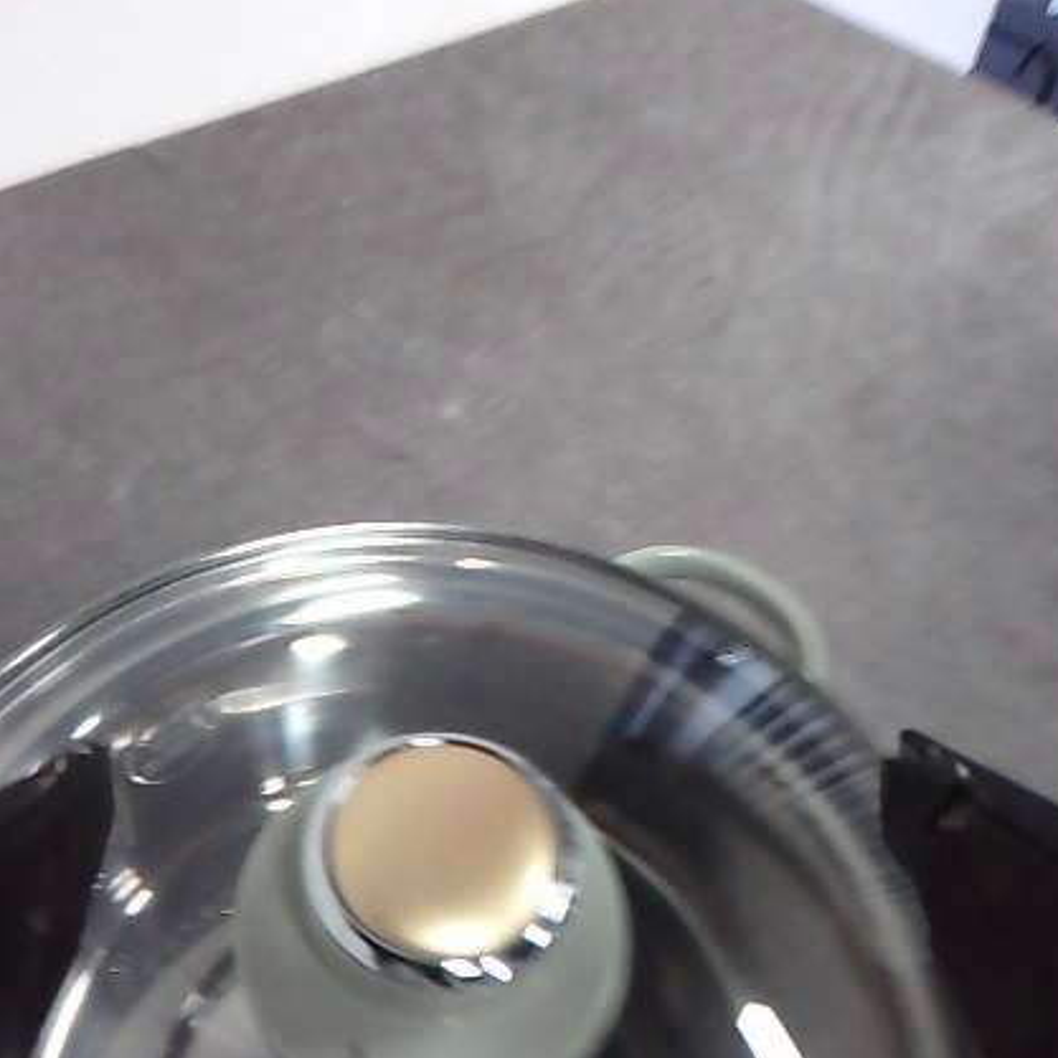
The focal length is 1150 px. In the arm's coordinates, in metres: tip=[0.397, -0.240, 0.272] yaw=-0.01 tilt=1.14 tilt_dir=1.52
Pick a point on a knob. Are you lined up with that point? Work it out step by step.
Knob: at (447, 907)
Spot straight below the gripper: (468, 1053)
Gap right in the image ≈ -0.005 m
Gap up in the image ≈ 0.017 m
Image right, in the arm's axes = (cos(yaw), sin(yaw)) = (cos(-0.01), sin(-0.01)) = (1.000, -0.010)
Image up, in the arm's axes = (-sin(yaw), cos(yaw)) = (0.010, 1.000)
Move = gap right · image right + gap up · image up = -0.005 · (1.000, -0.010) + 0.017 · (0.010, 1.000) = (-0.005, 0.017) m
New position = tip + move = (0.397, -0.240) + (-0.005, 0.017) = (0.392, -0.223) m
Distance to move = √((-0.005)² + 0.017²) = 0.018 m
Lined up (within 0.02 m)? 0.018 < 0.02, so yes
